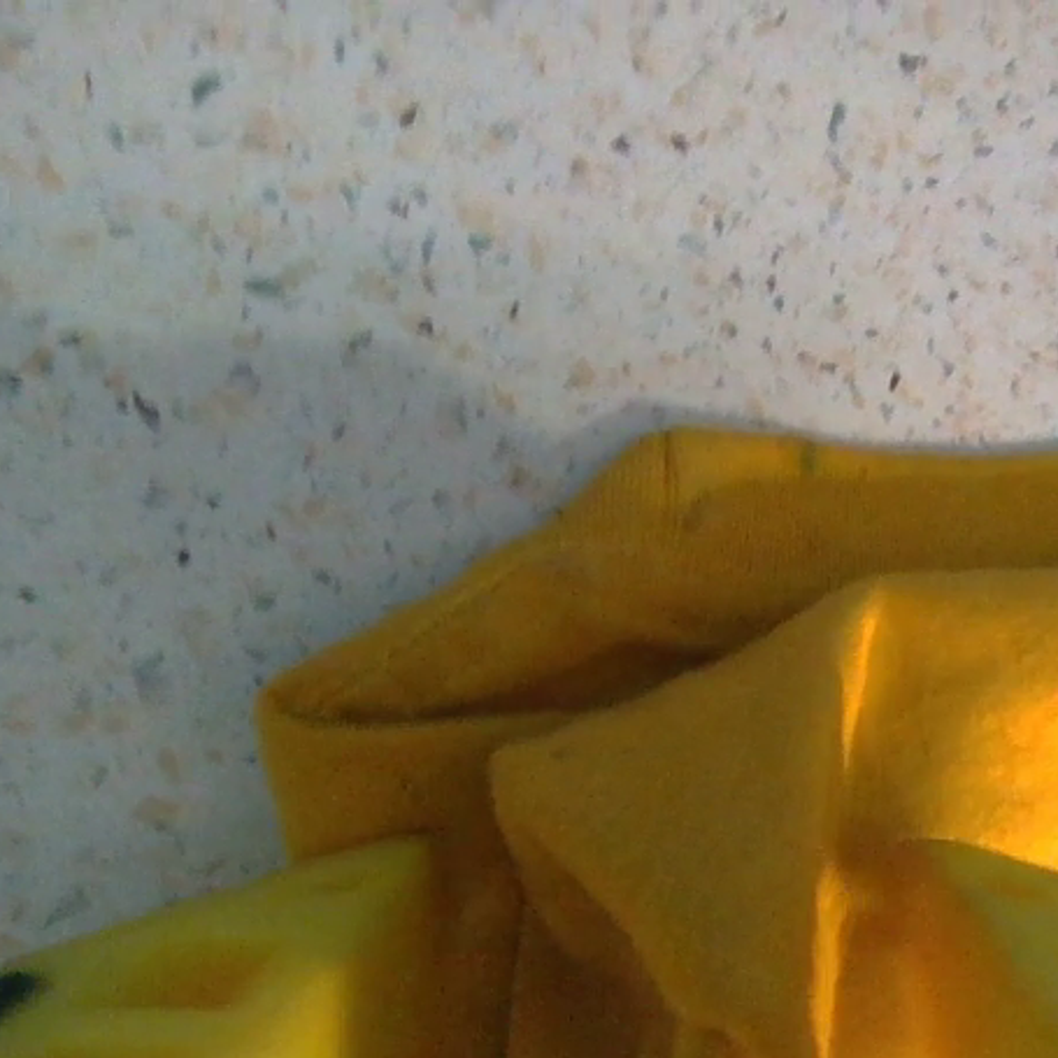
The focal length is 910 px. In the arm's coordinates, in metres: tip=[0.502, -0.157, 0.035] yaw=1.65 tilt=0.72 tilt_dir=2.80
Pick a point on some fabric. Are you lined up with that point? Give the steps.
Fabric: at (775, 661)
Going straight down, the gripper lands at: (670, 889)
Offset right in the image ~ 0.009 m
Offset up in the image ~ 0.022 m
Image right, in the arm's axes = (cos(yaw), sin(yaw)) = (cos(1.65), sin(1.65)) = (-0.079, 0.997)
Image up, in the arm's axes = (-sin(yaw), cos(yaw)) = (-0.997, -0.079)
Move = offset right * image right + offset up * image up = 0.009 * (-0.079, 0.997) + 0.022 * (-0.997, -0.079) = (-0.023, 0.007) m
Target = tip + move = (0.502, -0.157) + (-0.023, 0.007) = (0.479, -0.150) m
Distance to move = sqrt((-0.023)**2 + 0.007**2) = 0.024 m
Lined up (within 0.02 m)? 0.024 >= 0.02, so no
